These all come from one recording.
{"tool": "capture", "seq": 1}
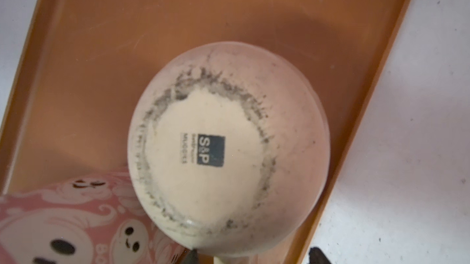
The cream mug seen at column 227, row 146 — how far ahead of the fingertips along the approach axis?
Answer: 0.8 cm.
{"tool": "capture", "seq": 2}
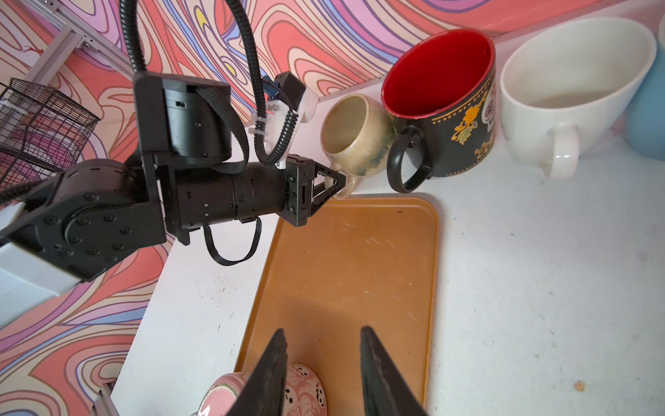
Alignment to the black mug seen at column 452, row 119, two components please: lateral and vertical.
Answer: Right by 12.6 cm, then up by 5.9 cm.
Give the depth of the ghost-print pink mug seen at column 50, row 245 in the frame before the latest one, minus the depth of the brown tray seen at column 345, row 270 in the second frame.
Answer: -24.3 cm.
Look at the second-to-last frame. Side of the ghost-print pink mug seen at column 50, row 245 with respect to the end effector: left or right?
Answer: Left.
